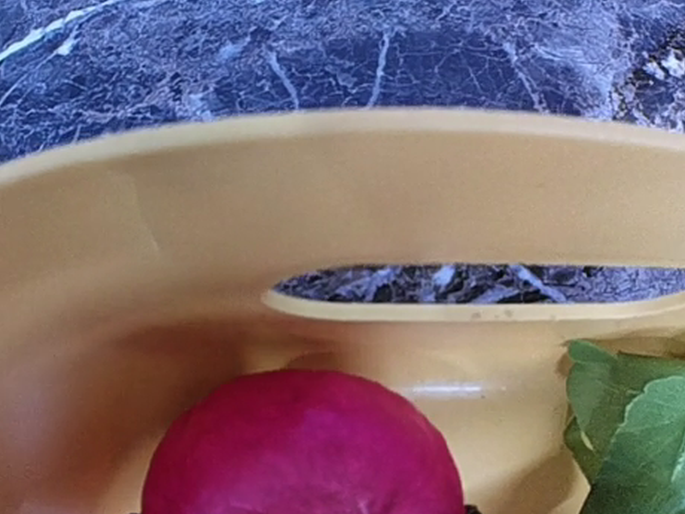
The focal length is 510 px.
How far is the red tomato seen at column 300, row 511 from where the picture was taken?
The depth is 7.3 centimeters.
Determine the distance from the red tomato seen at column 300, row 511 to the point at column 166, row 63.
roughly 15.4 centimeters
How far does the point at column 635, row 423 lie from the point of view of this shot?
About 11.0 centimeters.
